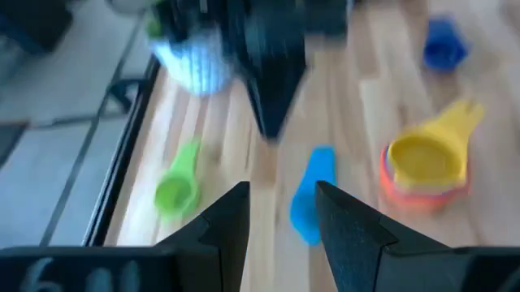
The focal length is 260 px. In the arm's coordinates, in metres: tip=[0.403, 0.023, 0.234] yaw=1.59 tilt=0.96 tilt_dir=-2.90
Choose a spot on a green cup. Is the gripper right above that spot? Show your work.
Green cup: pixel (177, 187)
Spot straight below the gripper: (333, 273)
Error right in the image ≈ -0.219 m
Error up in the image ≈ 0.128 m
Image right, in the arm's axes = (cos(yaw), sin(yaw)) = (cos(1.59), sin(1.59)) = (-0.019, 1.000)
Image up, in the arm's axes = (-sin(yaw), cos(yaw)) = (-1.000, -0.019)
Move = error right * image right + error up * image up = -0.219 * (-0.019, 1.000) + 0.128 * (-1.000, -0.019) = (-0.124, -0.221) m
New position = tip + move = (0.403, 0.023) + (-0.124, -0.221) = (0.279, -0.198) m
Distance to move = sqrt((-0.124)^2 + (-0.221)^2) = 0.253 m
Lined up (within 0.02 m)? 0.253 >= 0.02, so no
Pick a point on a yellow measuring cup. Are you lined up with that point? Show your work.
Yellow measuring cup: pixel (428, 150)
Spot straight below the gripper: (333, 273)
Error right in the image ≈ 0.119 m
Error up in the image ≈ 0.106 m
Image right, in the arm's axes = (cos(yaw), sin(yaw)) = (cos(1.59), sin(1.59)) = (-0.019, 1.000)
Image up, in the arm's axes = (-sin(yaw), cos(yaw)) = (-1.000, -0.019)
Move = error right * image right + error up * image up = 0.119 * (-0.019, 1.000) + 0.106 * (-1.000, -0.019) = (-0.108, 0.117) m
New position = tip + move = (0.403, 0.023) + (-0.108, 0.117) = (0.295, 0.140) m
Distance to move = sqrt((-0.108)^2 + 0.117^2) = 0.159 m
Lined up (within 0.02 m)? 0.159 >= 0.02, so no
